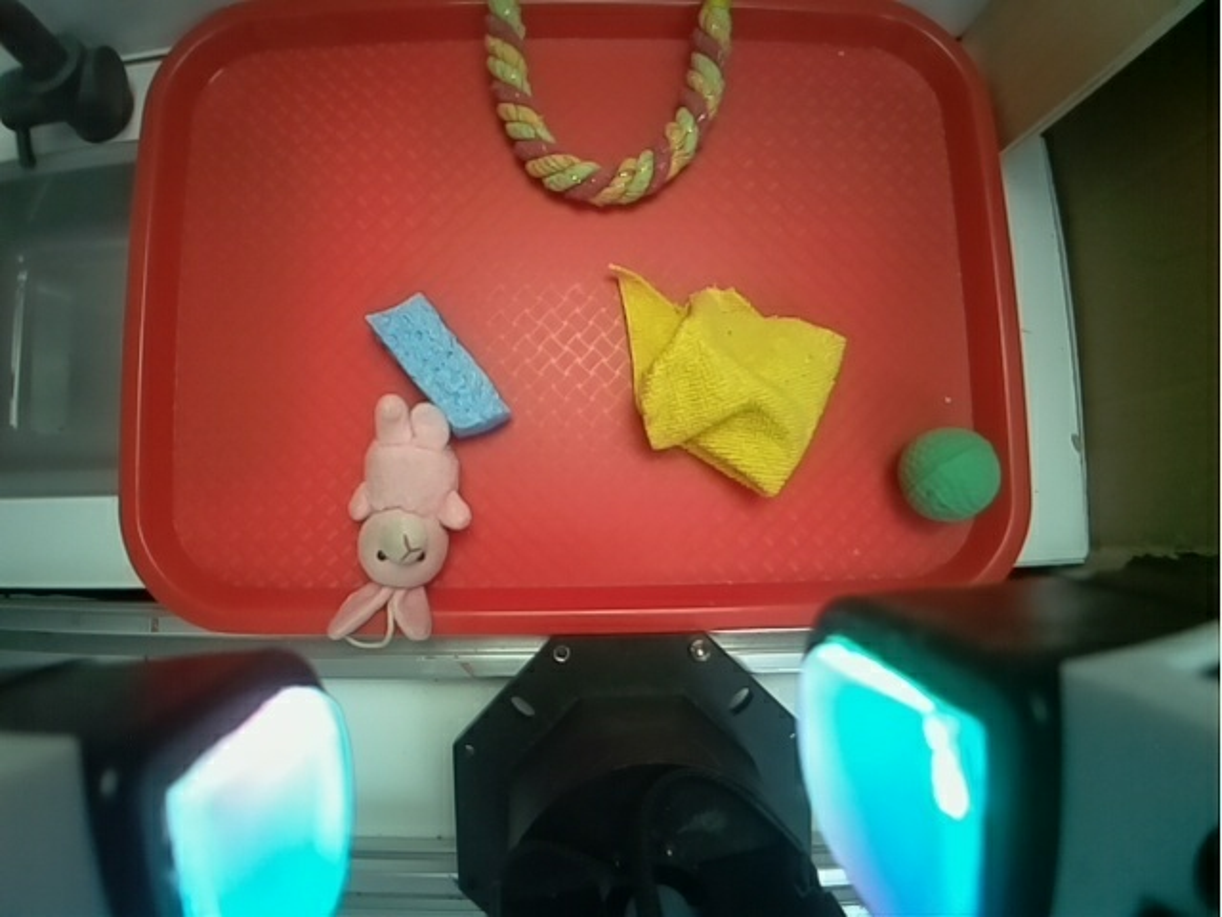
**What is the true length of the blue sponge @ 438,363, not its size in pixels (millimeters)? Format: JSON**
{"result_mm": 67}

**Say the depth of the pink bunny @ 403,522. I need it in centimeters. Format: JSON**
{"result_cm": 24.7}

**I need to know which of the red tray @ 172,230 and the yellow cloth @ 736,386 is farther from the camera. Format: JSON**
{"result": "red tray"}

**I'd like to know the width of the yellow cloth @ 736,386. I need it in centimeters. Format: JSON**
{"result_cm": 8.9}

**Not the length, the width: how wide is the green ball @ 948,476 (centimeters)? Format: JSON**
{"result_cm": 4.5}

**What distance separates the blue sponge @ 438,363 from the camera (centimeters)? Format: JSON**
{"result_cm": 26.2}

